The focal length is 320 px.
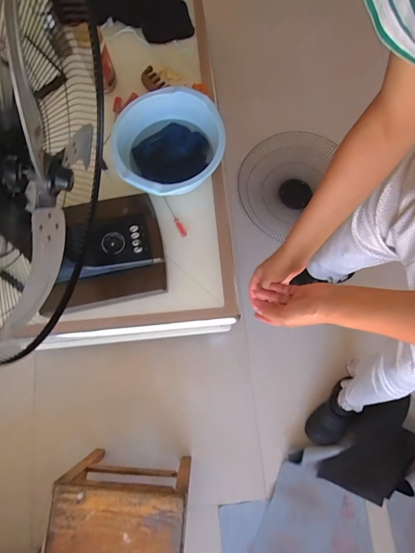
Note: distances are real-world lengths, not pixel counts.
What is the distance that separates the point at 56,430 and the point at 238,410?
0.66m

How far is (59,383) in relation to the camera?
3.866ft

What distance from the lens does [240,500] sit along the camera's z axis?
111.7cm

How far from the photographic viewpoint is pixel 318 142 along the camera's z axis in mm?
1357

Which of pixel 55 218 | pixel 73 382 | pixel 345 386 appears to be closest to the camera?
pixel 55 218

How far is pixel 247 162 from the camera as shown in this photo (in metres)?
1.32

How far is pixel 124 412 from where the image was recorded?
1207 millimetres

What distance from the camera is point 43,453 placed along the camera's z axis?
3.704 feet

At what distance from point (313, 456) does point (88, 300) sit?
88.2 centimetres

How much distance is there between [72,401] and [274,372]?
761 millimetres

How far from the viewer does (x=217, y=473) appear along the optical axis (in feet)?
3.76

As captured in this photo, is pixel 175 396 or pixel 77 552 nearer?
pixel 77 552

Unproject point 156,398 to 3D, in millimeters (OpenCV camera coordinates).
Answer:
(-194, 467, 1242)

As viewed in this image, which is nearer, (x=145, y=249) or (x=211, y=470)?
(x=145, y=249)

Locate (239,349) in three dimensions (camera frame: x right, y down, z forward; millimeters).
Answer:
(129, 291, 1296)

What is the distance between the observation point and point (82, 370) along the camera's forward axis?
1.21 meters

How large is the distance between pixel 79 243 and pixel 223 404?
2.844ft

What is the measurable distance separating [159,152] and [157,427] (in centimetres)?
95.5

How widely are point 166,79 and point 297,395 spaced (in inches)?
45.38

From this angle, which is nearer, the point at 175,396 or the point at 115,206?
the point at 115,206

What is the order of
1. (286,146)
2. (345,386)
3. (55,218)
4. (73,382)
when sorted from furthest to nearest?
(286,146) → (73,382) → (345,386) → (55,218)

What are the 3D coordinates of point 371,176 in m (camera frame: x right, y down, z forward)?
(0.223, -0.136, 0.442)

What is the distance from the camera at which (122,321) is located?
79.9 centimetres
